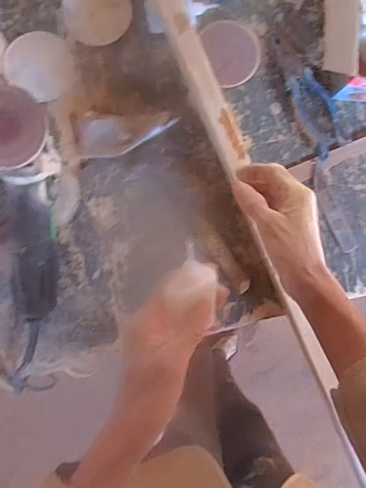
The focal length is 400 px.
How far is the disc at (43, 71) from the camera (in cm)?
56.1
